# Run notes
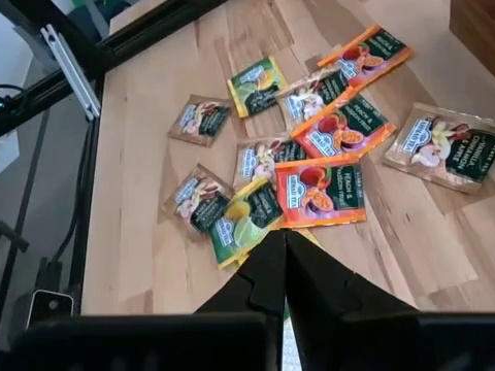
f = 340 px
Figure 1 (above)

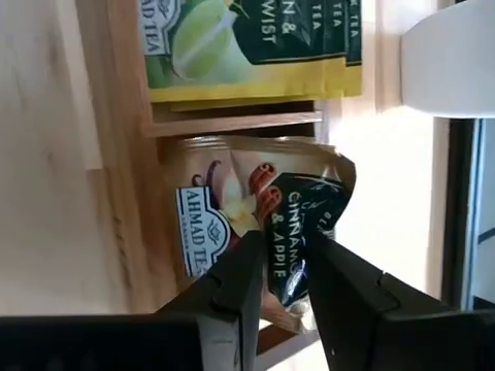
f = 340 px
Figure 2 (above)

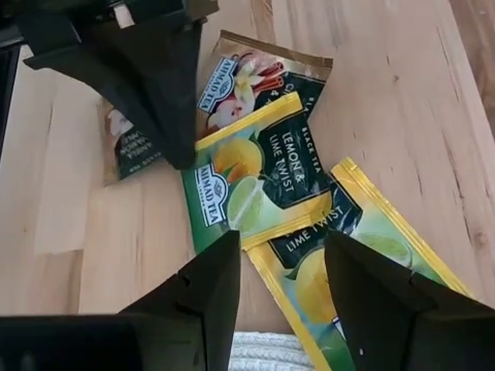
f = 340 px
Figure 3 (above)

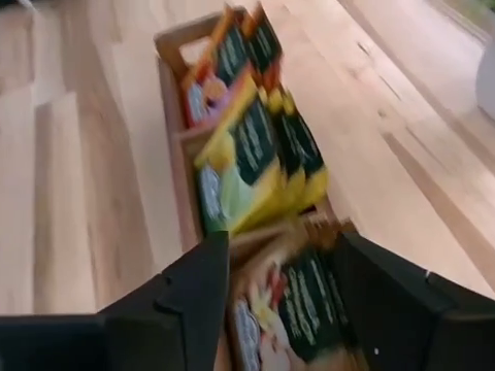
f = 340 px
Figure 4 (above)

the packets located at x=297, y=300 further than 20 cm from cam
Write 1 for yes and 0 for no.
0

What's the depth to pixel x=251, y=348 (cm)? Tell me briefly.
Its depth is about 15.2 cm.

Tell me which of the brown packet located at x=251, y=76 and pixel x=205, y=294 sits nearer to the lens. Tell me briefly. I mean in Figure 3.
Pixel x=205, y=294, by the look of it.

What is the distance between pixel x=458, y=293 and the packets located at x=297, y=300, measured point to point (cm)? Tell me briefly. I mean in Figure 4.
roughly 8.9 cm

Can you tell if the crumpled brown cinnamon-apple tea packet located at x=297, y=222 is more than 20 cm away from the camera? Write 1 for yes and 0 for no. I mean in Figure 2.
0

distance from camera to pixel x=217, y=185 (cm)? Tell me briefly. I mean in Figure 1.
Depth: 34.8 cm.

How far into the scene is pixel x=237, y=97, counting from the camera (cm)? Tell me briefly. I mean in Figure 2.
Pixel x=237, y=97 sits about 10.8 cm away.

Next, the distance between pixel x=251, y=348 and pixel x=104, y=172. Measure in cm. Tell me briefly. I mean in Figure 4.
I'd say 18.8 cm.

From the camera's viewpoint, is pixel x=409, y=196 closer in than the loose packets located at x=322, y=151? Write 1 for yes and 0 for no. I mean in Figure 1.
1

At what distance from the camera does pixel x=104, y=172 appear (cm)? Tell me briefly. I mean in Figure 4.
The depth is 27.2 cm.

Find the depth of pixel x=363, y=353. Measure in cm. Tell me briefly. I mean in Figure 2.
Its depth is about 6.3 cm.

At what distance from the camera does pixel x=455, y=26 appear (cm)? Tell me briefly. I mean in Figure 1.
About 30.6 cm.

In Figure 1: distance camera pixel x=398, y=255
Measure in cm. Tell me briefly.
That's 24.3 cm.

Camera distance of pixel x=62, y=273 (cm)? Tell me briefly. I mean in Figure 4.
It's about 23.4 cm away.

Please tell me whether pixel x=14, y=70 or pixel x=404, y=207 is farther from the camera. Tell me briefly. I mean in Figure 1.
Pixel x=14, y=70 is the more distant one.

